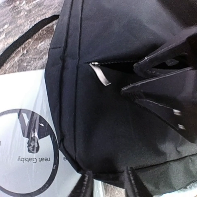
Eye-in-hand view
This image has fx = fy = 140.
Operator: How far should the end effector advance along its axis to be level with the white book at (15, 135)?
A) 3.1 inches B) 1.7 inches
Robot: B)
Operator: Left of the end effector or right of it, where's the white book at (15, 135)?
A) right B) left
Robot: B)
